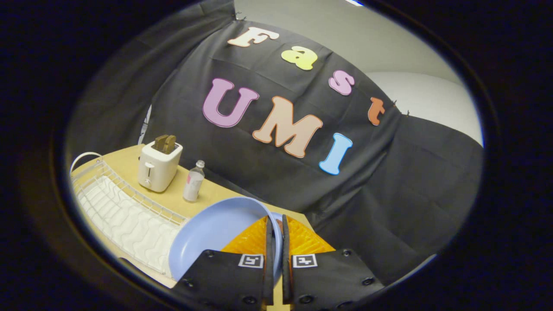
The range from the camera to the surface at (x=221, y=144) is 78.6 cm.
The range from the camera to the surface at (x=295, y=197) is 90.3 cm.
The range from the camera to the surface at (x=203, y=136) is 75.6 cm.
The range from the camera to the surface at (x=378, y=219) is 80.0 cm.
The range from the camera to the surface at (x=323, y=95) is 82.4 cm.
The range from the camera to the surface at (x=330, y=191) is 91.7 cm.
